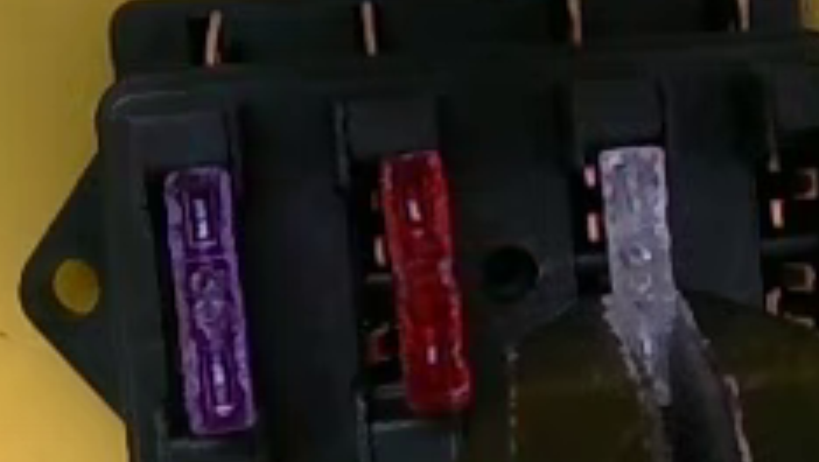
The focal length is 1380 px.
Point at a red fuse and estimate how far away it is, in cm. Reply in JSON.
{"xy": [411, 180], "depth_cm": 11.5}
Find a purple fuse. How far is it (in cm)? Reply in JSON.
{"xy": [201, 201], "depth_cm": 11.3}
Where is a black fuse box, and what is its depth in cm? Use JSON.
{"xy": [288, 92], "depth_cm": 11.7}
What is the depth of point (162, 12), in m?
0.122
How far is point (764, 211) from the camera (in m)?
0.121
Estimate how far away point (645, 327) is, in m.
0.102
